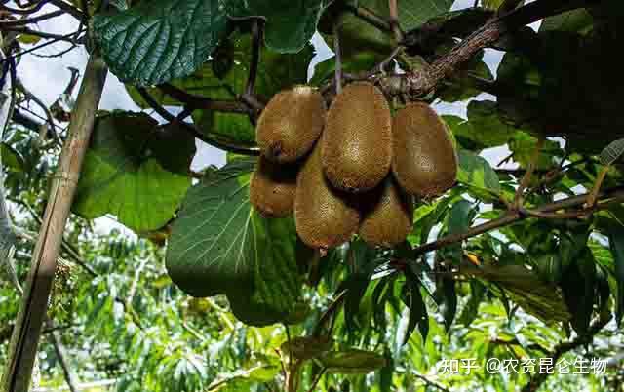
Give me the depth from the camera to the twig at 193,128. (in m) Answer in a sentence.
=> The camera sees the twig at 193,128 at a depth of 0.610 metres.
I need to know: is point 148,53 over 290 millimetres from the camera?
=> Yep.
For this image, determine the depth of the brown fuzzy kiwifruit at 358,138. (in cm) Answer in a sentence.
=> The range from the camera to the brown fuzzy kiwifruit at 358,138 is 45.3 centimetres.
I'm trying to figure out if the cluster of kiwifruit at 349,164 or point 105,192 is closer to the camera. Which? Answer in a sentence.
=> Between the cluster of kiwifruit at 349,164 and point 105,192, the lens is nearest to the cluster of kiwifruit at 349,164.
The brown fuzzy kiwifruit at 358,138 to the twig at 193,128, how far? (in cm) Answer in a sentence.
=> As the crow flies, the brown fuzzy kiwifruit at 358,138 to the twig at 193,128 is 19.4 centimetres.
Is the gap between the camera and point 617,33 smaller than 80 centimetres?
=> Yep.
